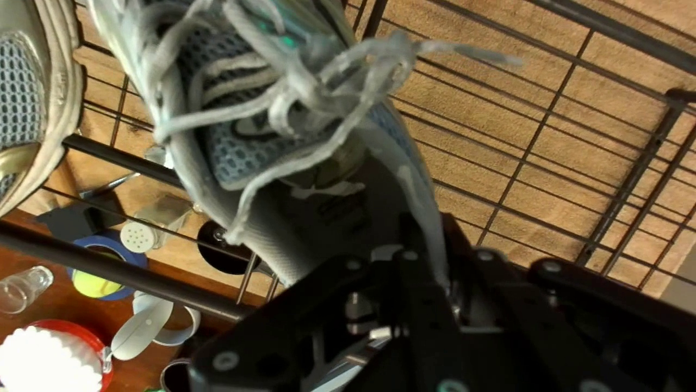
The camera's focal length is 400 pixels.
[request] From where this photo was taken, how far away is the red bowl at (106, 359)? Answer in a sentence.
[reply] The camera sees the red bowl at (106, 359) at a depth of 0.525 m.
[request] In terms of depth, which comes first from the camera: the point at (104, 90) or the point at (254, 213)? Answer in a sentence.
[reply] Between the point at (104, 90) and the point at (254, 213), the one that comes first in depth is the point at (254, 213).
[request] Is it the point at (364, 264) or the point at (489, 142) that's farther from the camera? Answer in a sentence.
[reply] In terms of distance to the camera, between the point at (364, 264) and the point at (489, 142) the larger belongs to the point at (489, 142).
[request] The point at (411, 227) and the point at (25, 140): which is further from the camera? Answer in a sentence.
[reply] Seen from the camera, of the point at (411, 227) and the point at (25, 140) the further one is the point at (25, 140).
